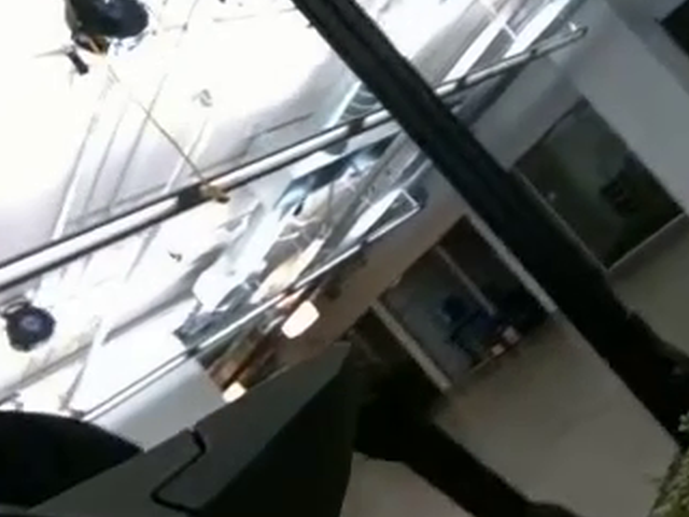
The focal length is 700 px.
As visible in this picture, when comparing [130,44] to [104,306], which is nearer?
[130,44]

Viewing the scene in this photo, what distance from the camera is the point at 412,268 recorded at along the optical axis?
5.470 meters

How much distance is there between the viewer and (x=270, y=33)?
4056 mm

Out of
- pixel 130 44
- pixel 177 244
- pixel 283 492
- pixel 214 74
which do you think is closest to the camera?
pixel 283 492

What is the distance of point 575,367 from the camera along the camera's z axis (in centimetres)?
488.3

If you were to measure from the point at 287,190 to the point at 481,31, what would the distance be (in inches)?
73.53

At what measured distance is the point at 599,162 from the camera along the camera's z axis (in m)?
5.229

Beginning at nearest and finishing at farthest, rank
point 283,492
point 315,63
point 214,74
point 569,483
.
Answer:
point 283,492 → point 569,483 → point 214,74 → point 315,63

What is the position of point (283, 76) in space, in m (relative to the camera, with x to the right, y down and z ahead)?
(-0.360, -1.128, 4.407)

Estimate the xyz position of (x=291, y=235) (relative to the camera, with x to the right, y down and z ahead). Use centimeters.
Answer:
(-38.2, -17.7, 552.6)

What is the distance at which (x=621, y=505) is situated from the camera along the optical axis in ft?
9.537

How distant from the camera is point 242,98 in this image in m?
4.291

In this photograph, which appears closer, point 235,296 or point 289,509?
point 289,509

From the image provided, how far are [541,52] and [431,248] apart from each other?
5.788 ft

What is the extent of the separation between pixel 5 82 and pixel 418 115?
3.006 metres

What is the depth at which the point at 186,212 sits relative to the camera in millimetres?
3331

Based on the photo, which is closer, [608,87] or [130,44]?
[130,44]

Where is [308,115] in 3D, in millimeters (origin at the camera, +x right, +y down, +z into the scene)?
(-229, -1007, 4980)

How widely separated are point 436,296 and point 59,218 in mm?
2698

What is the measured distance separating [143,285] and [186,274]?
0.377 m

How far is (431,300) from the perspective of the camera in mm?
5440

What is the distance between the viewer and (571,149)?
532.3 cm

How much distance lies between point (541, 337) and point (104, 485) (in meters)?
5.737
